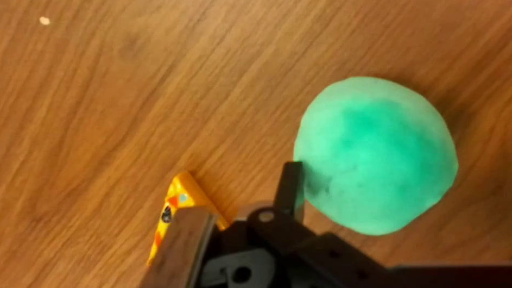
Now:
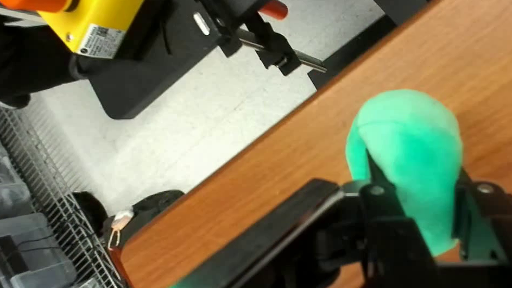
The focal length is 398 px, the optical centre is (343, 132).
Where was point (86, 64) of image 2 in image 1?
out of view
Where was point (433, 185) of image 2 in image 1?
moved
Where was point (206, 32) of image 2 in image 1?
out of view
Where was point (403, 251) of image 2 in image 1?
on the gripper
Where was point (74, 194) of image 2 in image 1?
out of view
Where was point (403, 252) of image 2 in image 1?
on the gripper
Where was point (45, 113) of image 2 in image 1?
out of view
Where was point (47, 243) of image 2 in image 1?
out of view
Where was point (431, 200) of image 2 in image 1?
moved
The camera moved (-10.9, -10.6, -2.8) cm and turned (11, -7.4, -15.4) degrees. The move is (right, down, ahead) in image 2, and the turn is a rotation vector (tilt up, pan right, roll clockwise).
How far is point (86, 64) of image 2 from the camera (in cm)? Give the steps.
Same point in image 1: out of view, so can't triangulate
Depth ≈ 40.6 cm
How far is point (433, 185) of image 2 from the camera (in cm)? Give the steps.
Same point in image 1: it moved, so can't triangulate
Depth ≈ 14.2 cm
